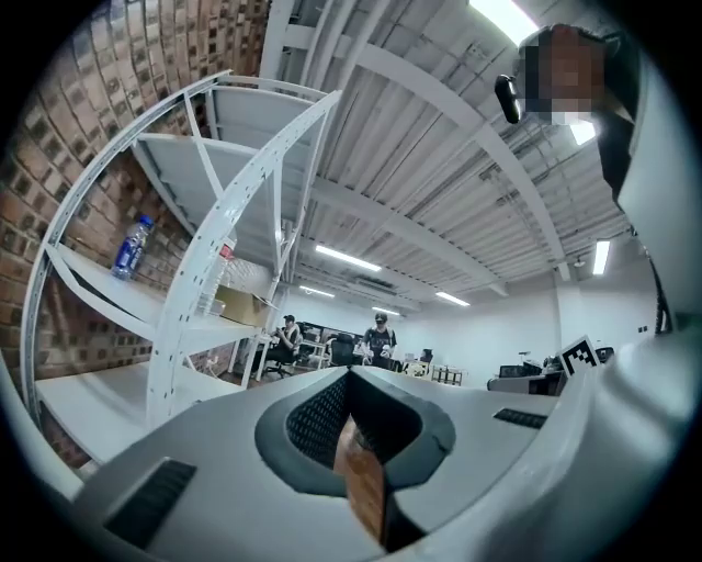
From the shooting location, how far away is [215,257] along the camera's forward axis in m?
0.23

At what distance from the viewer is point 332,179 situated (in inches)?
80.78

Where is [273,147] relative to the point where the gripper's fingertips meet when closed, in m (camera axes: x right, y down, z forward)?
(-0.178, -0.344, 0.181)

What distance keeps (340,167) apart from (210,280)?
206.1 centimetres

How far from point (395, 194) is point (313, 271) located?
132.71 inches

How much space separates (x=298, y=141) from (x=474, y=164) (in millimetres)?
1880

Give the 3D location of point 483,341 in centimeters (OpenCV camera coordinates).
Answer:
(351.9, 168.8, 356.0)

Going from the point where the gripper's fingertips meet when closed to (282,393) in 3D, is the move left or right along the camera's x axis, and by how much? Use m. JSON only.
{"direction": "left", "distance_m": 0.040}

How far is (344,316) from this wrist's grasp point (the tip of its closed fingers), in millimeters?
5142

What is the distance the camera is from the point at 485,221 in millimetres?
2026

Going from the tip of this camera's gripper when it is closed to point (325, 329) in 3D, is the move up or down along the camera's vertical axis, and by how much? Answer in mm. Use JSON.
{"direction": "down", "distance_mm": 1511}

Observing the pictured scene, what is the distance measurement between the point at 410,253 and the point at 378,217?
1409 millimetres

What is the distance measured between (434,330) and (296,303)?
4.50 meters

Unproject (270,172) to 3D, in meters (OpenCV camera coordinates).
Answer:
(-0.179, -0.236, 0.311)

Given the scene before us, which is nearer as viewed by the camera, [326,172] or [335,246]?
[326,172]

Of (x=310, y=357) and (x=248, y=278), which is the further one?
(x=310, y=357)

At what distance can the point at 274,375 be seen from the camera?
276.7cm

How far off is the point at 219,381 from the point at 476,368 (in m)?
5.22

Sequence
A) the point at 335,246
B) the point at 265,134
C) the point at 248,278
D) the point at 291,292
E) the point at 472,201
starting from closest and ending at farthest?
the point at 265,134
the point at 472,201
the point at 248,278
the point at 335,246
the point at 291,292

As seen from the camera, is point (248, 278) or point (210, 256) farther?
point (248, 278)

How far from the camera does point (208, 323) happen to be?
32.6 cm

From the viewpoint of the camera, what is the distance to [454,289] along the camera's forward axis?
432.2 centimetres

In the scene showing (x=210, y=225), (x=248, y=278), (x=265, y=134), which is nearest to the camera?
(x=210, y=225)

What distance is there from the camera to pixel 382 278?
4.07 metres

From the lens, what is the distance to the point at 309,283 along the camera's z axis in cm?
503.8

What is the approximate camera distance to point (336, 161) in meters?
1.79

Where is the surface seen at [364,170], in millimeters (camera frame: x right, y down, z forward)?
(173, -1341, 1840)
